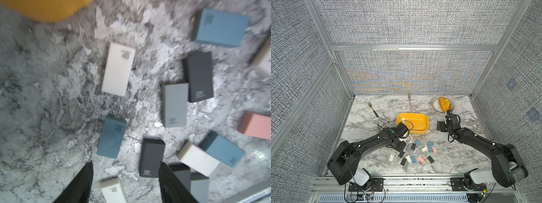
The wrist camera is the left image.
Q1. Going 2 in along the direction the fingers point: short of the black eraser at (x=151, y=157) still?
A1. no

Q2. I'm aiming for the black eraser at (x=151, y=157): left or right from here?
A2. right

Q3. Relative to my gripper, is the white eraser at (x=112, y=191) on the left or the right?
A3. left

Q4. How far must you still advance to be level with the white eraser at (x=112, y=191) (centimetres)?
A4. 1.8 cm

